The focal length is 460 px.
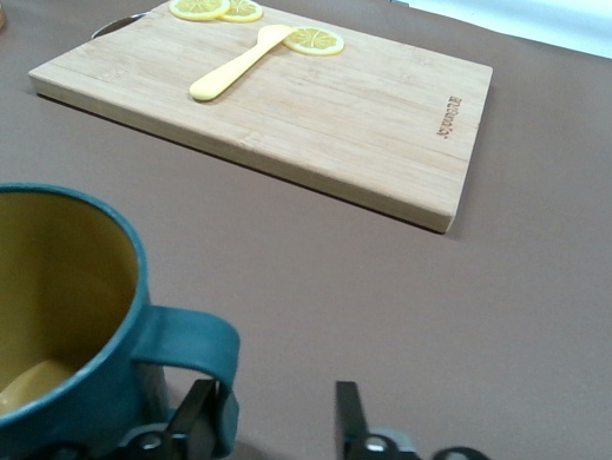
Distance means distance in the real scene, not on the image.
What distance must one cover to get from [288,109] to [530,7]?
532mm

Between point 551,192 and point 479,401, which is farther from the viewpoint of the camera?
point 551,192

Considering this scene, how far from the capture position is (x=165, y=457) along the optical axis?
0.358 feet

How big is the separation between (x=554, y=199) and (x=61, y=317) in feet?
1.058

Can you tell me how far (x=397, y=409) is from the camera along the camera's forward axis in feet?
0.670

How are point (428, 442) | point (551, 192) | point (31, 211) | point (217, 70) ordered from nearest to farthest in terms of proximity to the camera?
point (31, 211)
point (428, 442)
point (551, 192)
point (217, 70)

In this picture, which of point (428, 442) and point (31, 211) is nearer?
point (31, 211)

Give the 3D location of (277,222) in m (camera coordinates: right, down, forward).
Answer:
(-0.018, -0.005, 0.284)

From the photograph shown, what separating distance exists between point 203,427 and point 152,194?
182 mm

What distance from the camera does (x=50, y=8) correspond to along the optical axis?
1.556 ft

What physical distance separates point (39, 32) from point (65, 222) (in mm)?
381

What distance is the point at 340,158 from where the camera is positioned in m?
0.312

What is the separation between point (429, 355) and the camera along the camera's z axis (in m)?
0.227

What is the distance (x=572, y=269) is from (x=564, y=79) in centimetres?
29.1

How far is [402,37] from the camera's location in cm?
49.1

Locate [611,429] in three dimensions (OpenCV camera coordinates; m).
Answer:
(0.143, 0.093, 0.208)

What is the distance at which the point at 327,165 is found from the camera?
303mm

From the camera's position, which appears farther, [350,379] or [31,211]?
[350,379]

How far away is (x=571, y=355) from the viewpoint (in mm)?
236

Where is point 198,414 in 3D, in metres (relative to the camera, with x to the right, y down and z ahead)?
(-0.033, 0.056, 0.136)

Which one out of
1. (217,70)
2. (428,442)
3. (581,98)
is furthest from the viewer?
(581,98)

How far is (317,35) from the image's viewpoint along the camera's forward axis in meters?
0.444

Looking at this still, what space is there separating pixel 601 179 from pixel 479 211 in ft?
0.411
